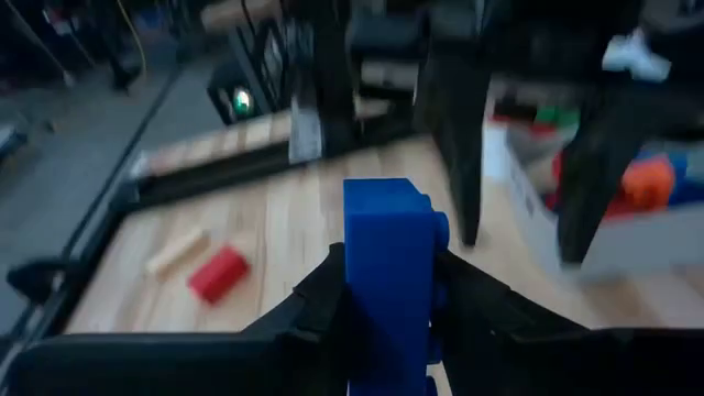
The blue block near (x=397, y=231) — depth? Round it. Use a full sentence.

In this image, the depth of the blue block near (x=397, y=231) is roughly 0.08 metres.

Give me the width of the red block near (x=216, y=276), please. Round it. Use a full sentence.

The red block near (x=216, y=276) measures 0.04 metres across.

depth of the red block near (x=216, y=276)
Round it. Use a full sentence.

The camera is separated from the red block near (x=216, y=276) by 0.38 metres.

